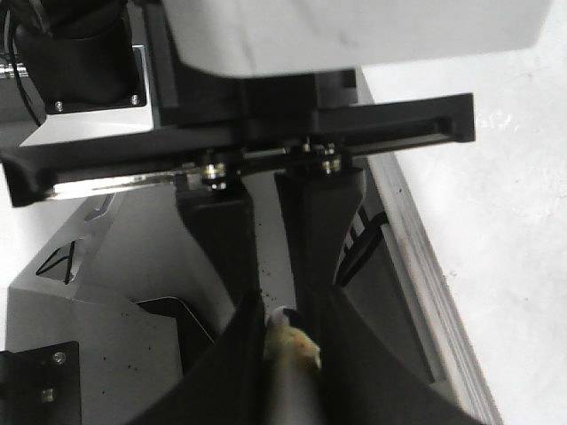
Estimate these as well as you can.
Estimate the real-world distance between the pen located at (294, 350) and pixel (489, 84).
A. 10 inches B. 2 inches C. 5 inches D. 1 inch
A
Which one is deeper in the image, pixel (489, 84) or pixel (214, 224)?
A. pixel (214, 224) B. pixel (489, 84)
B
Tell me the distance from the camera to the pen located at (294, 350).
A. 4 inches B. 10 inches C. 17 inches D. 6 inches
A
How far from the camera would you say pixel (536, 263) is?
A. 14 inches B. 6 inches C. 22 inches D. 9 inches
D
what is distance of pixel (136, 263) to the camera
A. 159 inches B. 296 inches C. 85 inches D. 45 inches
D
